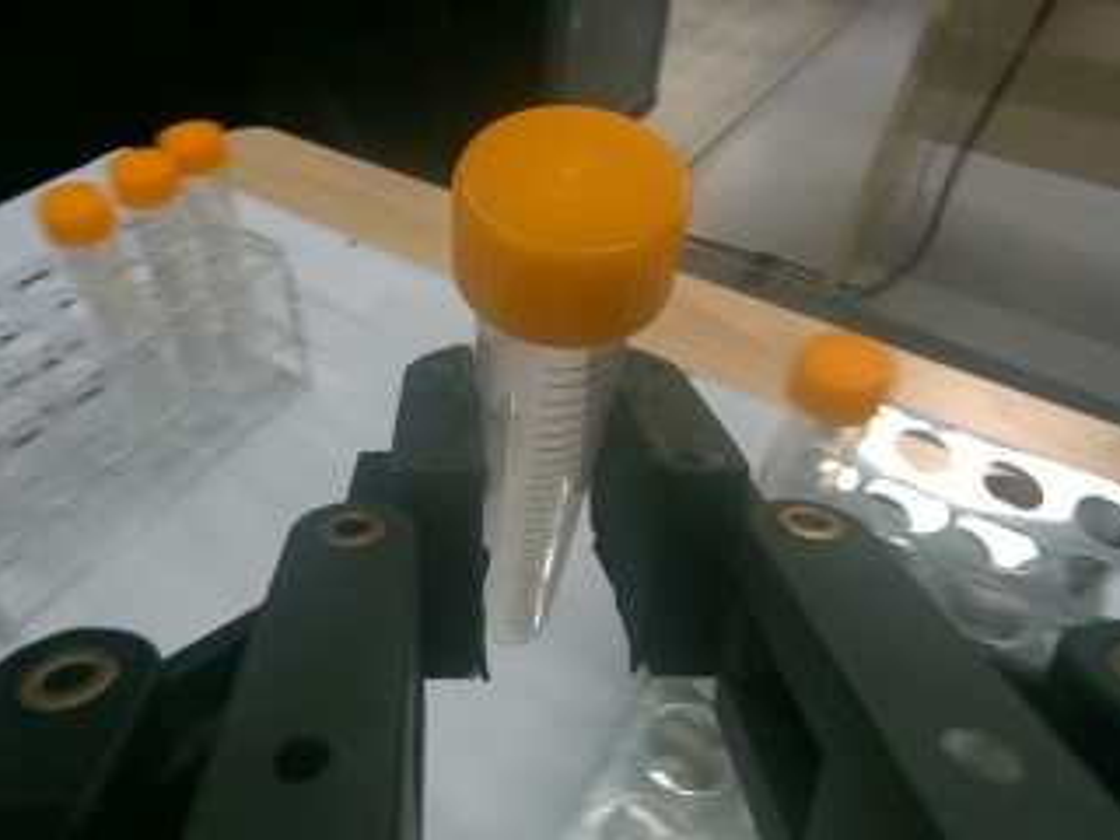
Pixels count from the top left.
Suppose a coordinate system puts the orange-capped tube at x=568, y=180 at a lower x than the orange screw cap at x=78, y=218. Toward which image side, right or left, does x increase?
left
Rotate the picture 90 degrees anticlockwise: which edge, top or bottom, is the orange screw cap at x=78, y=218 now closer to?
bottom
With only the camera's flash lighting them and equally reflective surfaces, which should I tell someone will look dimmer, the orange-capped tube or the orange screw cap at x=78, y=218?
the orange screw cap
